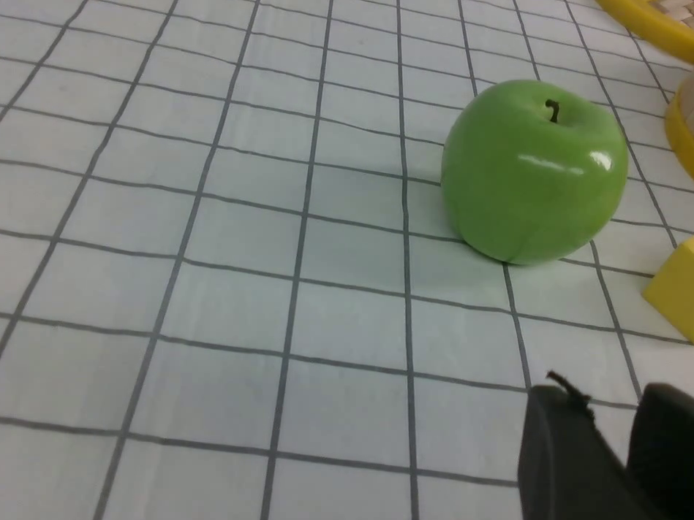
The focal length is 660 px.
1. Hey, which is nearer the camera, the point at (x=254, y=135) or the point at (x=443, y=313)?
point at (x=443, y=313)
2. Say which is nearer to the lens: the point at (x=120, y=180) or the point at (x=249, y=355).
point at (x=249, y=355)
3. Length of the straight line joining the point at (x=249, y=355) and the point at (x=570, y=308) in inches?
5.8
